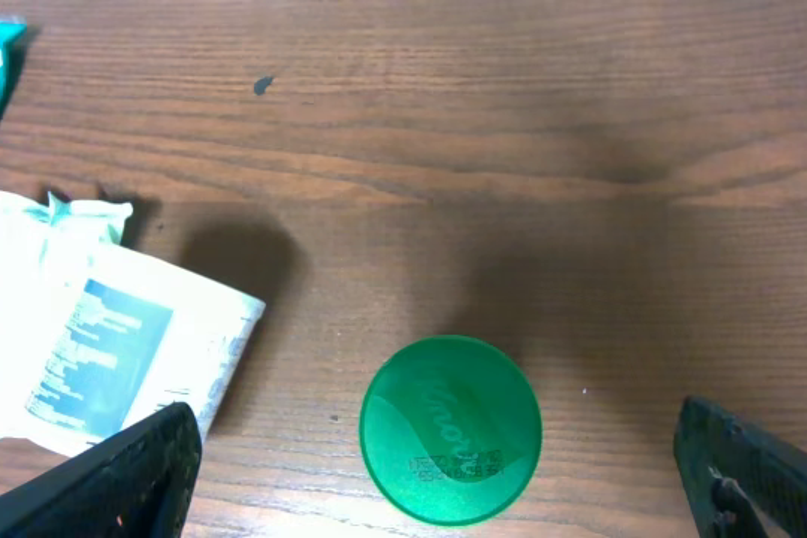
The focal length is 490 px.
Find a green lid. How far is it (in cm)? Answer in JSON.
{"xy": [452, 428], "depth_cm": 17.1}
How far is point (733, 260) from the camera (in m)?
0.27
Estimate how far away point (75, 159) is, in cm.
31.1
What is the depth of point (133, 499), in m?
0.08
